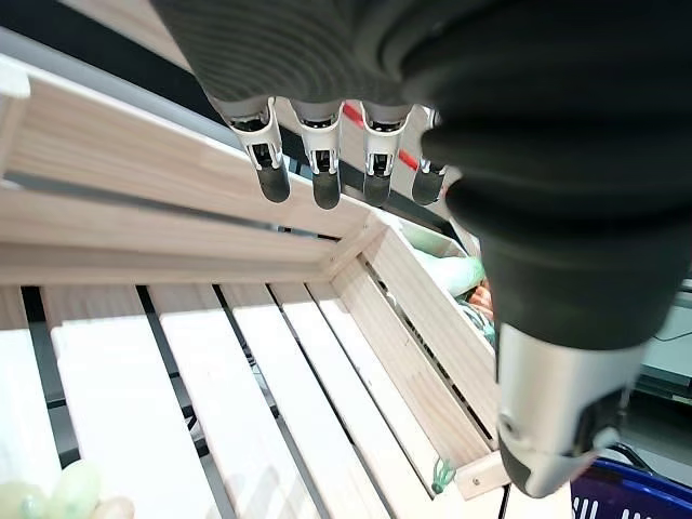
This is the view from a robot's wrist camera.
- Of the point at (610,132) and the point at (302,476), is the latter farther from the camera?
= yes
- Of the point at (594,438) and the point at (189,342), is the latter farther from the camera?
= yes
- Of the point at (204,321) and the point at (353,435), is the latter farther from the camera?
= yes
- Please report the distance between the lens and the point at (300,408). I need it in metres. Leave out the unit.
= 0.357
